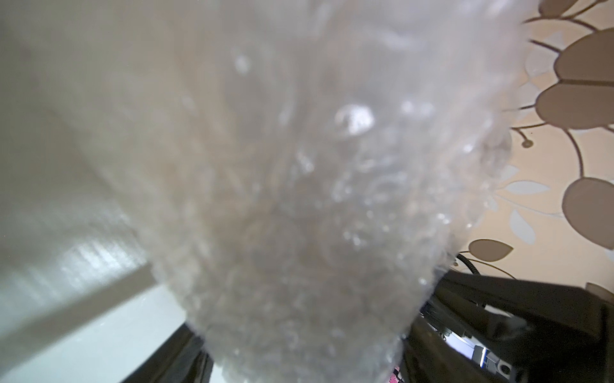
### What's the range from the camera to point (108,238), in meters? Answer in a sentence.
Point (108,238) lies at roughly 0.075 m from the camera.

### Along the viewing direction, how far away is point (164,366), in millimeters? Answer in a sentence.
Measured from the camera, point (164,366) is 61 mm away.

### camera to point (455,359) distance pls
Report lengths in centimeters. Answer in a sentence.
The camera sees point (455,359) at a depth of 6.3 cm.

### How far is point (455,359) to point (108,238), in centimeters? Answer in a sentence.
A straight line from point (455,359) to point (108,238) would be 11.8 cm long.

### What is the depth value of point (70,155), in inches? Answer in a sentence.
The camera sees point (70,155) at a depth of 2.4 in.

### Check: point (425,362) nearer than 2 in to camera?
no

